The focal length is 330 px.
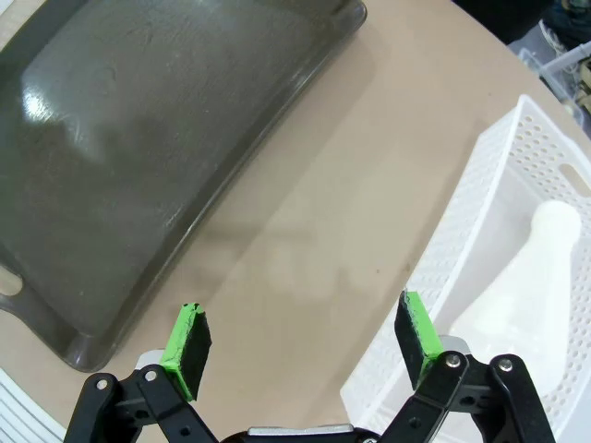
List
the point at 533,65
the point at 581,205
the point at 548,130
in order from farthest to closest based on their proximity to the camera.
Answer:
the point at 533,65 > the point at 581,205 > the point at 548,130

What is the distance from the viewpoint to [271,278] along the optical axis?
250mm

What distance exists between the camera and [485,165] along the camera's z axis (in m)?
0.236

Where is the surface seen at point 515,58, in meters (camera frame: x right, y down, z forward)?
(0.267, -0.208, 0.310)

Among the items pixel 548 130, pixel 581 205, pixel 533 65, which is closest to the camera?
pixel 548 130

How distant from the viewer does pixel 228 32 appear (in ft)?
0.846

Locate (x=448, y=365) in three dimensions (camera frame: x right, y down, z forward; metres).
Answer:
(0.044, 0.040, 0.086)

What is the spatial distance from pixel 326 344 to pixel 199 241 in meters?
0.127

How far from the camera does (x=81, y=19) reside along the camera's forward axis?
238 millimetres

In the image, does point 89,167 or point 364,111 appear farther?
point 364,111

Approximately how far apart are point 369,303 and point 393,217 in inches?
2.85

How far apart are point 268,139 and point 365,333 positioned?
0.567 ft

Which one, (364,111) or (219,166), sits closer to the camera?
(219,166)

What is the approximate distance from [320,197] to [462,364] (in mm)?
188

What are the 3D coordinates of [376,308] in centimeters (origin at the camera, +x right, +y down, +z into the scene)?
(6.4, 6.4, 26.0)

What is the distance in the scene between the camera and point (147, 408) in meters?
0.083

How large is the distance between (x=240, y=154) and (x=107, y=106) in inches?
4.92

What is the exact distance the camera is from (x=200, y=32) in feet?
0.834

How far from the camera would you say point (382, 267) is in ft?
0.864

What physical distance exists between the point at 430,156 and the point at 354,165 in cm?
7.5

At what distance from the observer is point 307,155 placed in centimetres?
26.1

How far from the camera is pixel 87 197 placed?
232 millimetres
